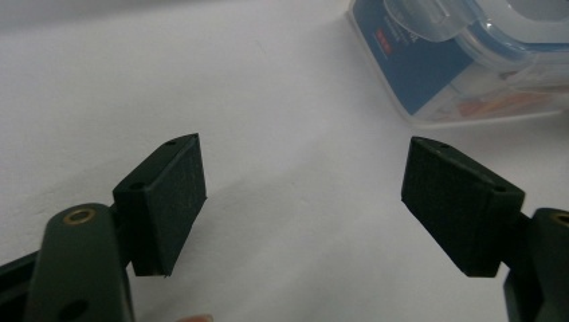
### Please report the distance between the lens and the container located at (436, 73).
160 millimeters

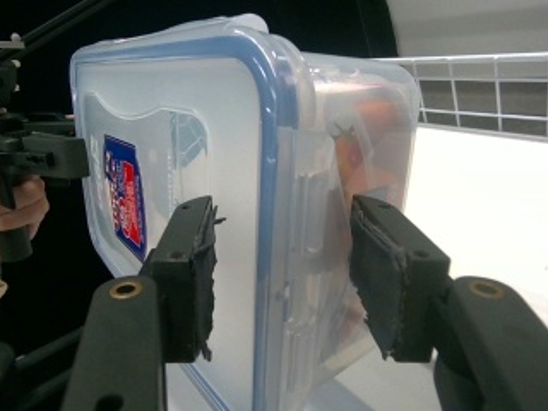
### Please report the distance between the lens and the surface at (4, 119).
257 millimeters

